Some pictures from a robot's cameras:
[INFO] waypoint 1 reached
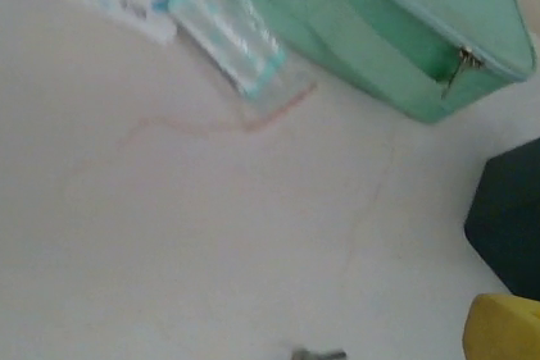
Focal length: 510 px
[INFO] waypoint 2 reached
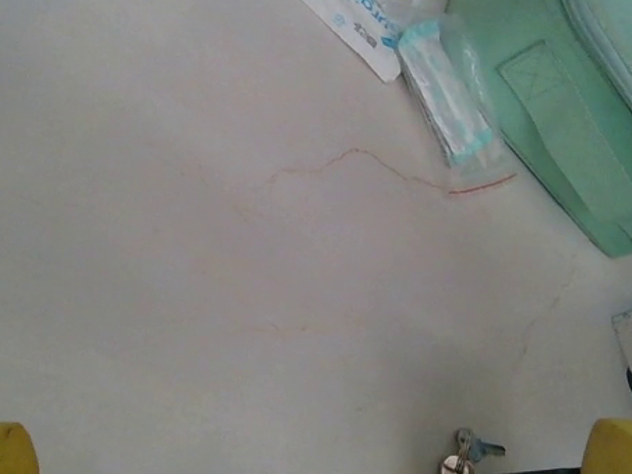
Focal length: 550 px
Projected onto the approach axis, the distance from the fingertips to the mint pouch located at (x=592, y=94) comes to 27.7 cm.
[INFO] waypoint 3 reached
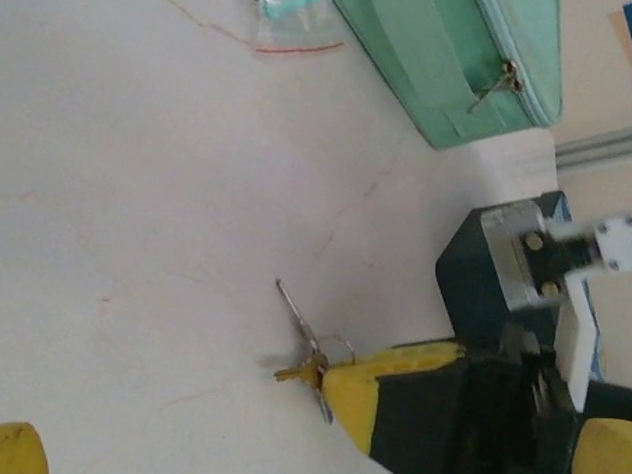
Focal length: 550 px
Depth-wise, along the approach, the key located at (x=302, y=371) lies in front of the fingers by 13.8 cm.
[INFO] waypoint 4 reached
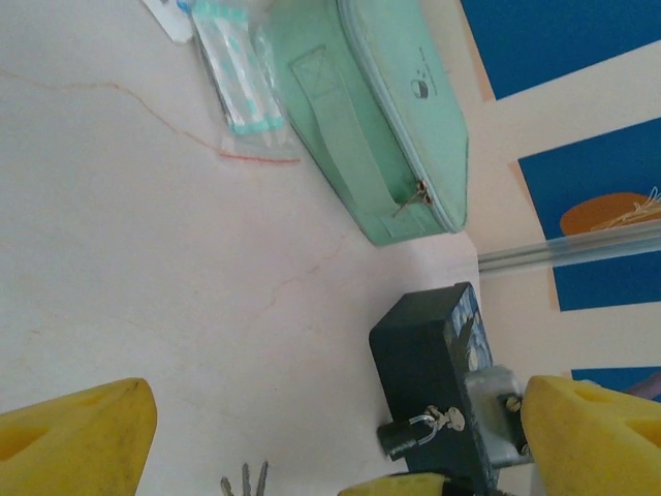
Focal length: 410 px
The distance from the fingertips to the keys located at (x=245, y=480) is 17.3 cm.
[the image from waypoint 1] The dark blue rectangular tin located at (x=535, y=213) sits 35.7 cm from the camera.
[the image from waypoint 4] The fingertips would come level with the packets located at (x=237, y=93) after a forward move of 23.0 cm.
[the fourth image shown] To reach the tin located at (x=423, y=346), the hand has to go right.
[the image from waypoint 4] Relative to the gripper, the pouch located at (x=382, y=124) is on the right.
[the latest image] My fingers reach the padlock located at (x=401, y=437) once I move 5.8 cm to the right, 23.1 cm down and 17.8 cm forward.
